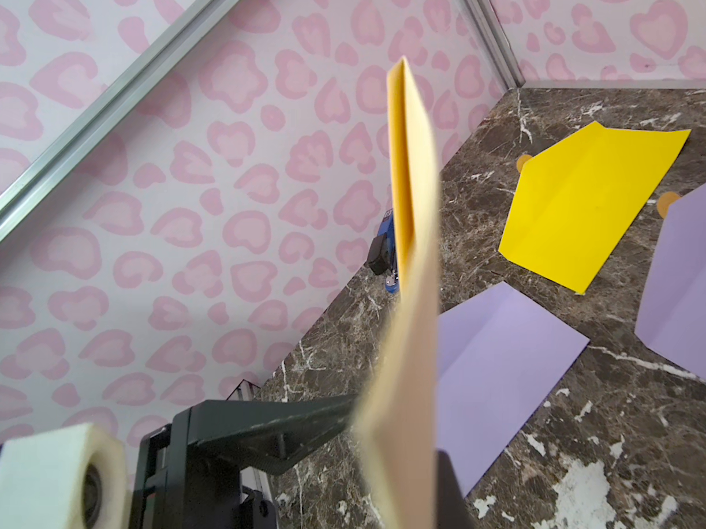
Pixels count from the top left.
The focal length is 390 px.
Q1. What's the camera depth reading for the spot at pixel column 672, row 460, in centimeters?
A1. roughly 25.3cm

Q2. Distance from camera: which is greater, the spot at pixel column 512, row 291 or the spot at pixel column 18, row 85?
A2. the spot at pixel column 18, row 85

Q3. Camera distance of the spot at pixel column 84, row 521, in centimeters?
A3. roughly 11.6cm

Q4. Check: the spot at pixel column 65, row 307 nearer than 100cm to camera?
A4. yes

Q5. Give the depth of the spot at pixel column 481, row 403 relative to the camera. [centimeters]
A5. roughly 39.0cm

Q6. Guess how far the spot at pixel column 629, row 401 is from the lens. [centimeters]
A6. roughly 29.2cm

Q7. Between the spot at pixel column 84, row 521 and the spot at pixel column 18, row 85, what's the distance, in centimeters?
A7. roughly 56.6cm

